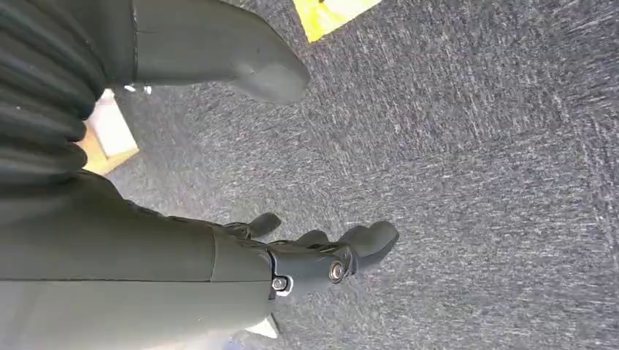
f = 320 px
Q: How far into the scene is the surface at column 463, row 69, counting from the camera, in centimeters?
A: 57.3
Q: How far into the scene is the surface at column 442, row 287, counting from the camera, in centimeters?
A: 77.5
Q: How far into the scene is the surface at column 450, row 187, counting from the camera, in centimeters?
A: 67.1
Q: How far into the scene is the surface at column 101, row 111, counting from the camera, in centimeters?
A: 140.5
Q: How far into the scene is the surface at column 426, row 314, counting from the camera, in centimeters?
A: 83.6
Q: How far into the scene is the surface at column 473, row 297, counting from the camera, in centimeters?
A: 73.6
